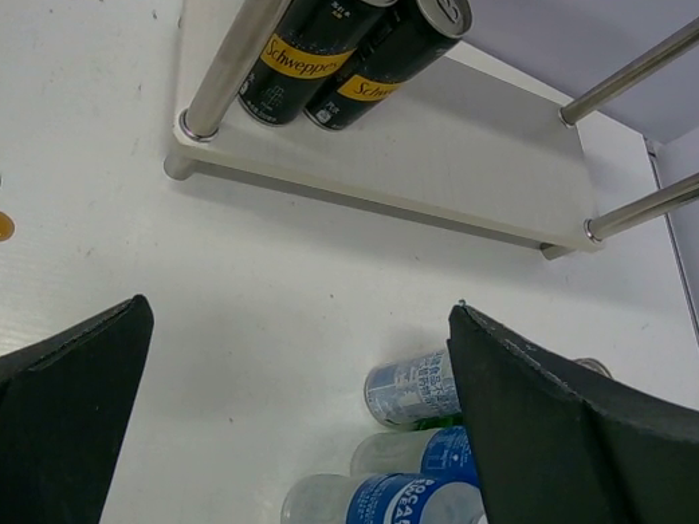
Query: Camera-to-surface at (349,339) range in centimeters?
Result: 47.2 cm
Query: closer one? the surface at (490,256) / the surface at (255,341)
Result: the surface at (255,341)
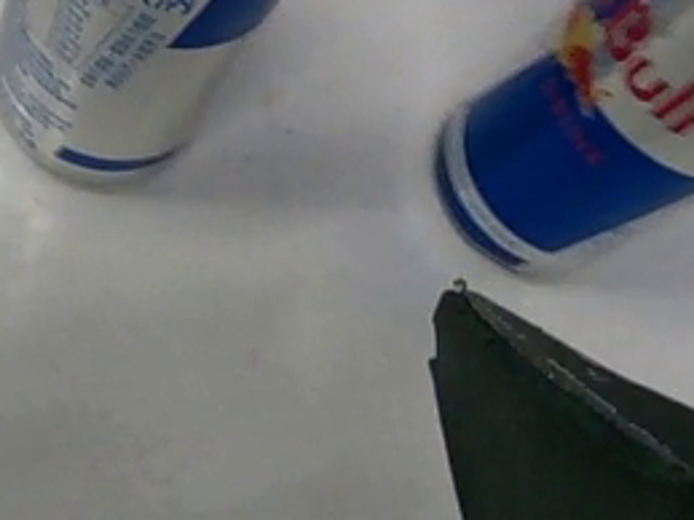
Query: Camera-to-surface at (459,92) range in centimeters?
Result: 29.5 cm
Query: closer one? the surface at (376,4) / the surface at (660,81)
Result: the surface at (660,81)
